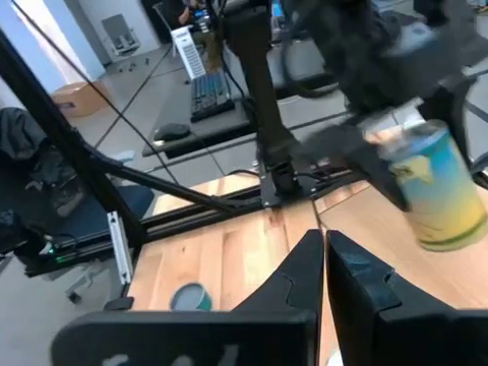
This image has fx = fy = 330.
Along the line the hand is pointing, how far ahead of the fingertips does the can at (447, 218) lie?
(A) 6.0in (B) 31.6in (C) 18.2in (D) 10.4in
A
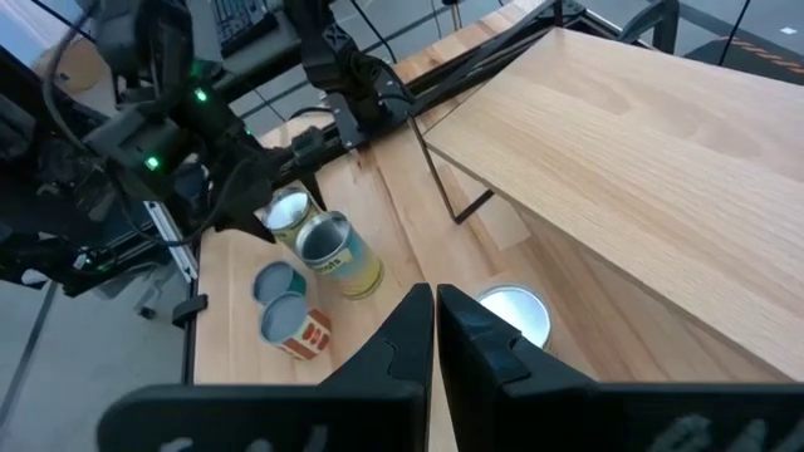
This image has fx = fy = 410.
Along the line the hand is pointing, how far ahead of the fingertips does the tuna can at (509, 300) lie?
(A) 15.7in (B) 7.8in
B
